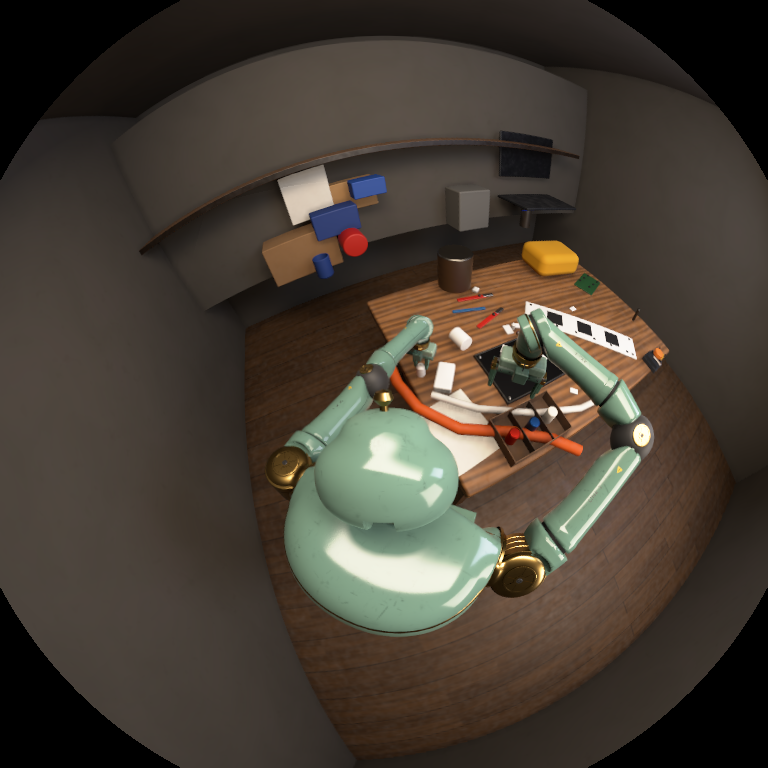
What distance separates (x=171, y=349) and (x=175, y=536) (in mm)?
1052

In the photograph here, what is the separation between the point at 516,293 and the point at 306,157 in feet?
5.116

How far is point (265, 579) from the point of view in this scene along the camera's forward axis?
46.49 inches

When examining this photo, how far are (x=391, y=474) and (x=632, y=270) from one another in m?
3.229

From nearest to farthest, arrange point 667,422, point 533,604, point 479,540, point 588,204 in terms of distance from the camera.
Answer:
point 479,540, point 533,604, point 667,422, point 588,204

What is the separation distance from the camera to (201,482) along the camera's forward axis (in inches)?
43.42

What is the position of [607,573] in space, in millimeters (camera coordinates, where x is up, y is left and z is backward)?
(-1190, -1404, -893)

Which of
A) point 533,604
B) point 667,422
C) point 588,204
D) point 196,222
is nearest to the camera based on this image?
point 533,604

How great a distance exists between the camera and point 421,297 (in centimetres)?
134.9

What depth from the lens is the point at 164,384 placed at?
1065 millimetres

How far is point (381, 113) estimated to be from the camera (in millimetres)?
1051

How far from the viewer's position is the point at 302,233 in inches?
57.68

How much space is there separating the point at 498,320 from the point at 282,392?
1689 mm

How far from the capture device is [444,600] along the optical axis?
0.265 metres

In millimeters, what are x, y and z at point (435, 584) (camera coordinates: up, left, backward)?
(-272, -70, -278)

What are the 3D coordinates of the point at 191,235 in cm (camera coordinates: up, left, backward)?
(102.0, 132.2, -124.9)

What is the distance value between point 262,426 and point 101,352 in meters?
1.357

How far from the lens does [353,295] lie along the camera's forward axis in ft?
8.649

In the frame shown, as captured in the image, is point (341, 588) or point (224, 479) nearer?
point (341, 588)

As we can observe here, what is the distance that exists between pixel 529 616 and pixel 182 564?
1788mm

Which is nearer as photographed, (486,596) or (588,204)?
(486,596)

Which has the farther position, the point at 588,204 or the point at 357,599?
the point at 588,204

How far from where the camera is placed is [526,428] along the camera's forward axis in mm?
833
